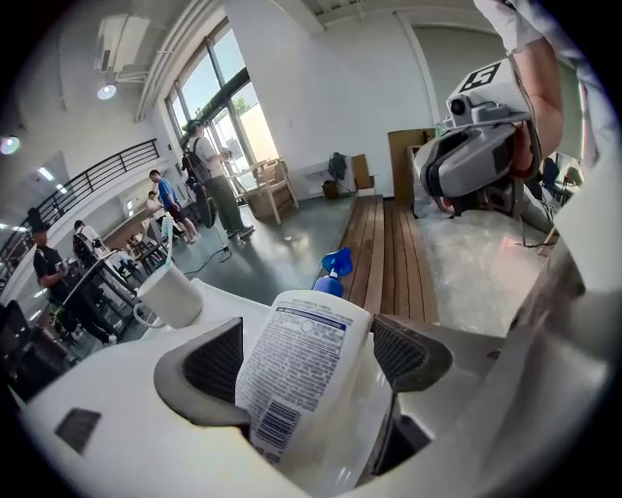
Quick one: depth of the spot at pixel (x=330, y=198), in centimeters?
216.5
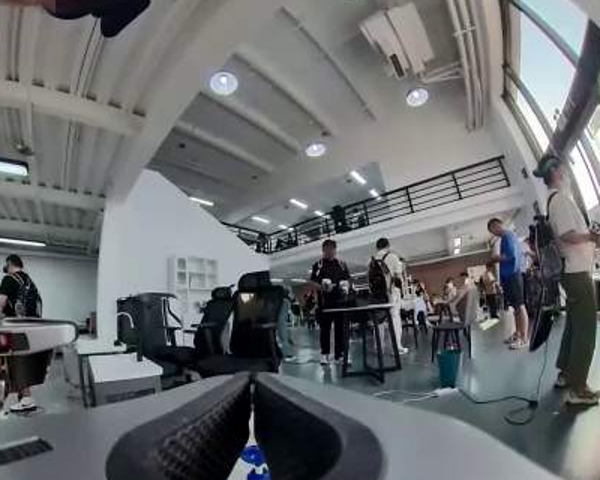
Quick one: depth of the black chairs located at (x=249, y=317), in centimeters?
183.4
